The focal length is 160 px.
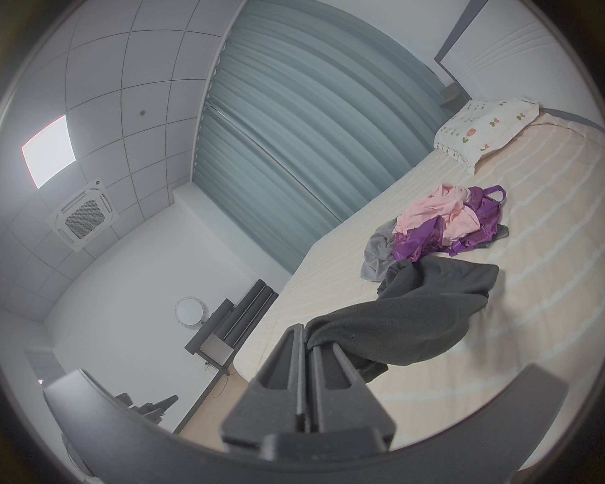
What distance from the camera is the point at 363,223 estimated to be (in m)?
1.07

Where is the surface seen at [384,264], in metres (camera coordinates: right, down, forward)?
(0.268, 0.072, 0.495)

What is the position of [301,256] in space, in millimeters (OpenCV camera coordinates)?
(-14, 232, 2664)

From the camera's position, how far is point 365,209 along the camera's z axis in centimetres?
127.3

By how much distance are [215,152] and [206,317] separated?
8.707ft

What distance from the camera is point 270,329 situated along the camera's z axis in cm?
92.9

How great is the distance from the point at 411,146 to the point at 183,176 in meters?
3.53

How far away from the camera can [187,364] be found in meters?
1.83

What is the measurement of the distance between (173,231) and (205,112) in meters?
2.15

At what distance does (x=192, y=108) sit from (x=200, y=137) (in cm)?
52.7

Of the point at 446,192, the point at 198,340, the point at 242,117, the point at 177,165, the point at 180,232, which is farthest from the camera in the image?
the point at 180,232

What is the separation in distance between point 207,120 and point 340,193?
2.20 meters

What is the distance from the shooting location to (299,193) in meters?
1.96

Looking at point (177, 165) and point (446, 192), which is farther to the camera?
point (177, 165)

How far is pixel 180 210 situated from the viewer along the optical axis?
2.81 metres

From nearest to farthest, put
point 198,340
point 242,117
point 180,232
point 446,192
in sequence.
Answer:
point 446,192 → point 242,117 → point 198,340 → point 180,232

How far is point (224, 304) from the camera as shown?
233.1 cm

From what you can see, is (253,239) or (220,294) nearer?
(220,294)

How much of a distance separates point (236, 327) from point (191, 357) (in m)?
0.93

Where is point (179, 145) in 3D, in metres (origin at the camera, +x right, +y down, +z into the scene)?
(-1.912, -1.507, 1.938)

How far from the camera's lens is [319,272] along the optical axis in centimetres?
103.6

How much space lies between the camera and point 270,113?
1.48 meters

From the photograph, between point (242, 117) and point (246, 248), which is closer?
point (242, 117)
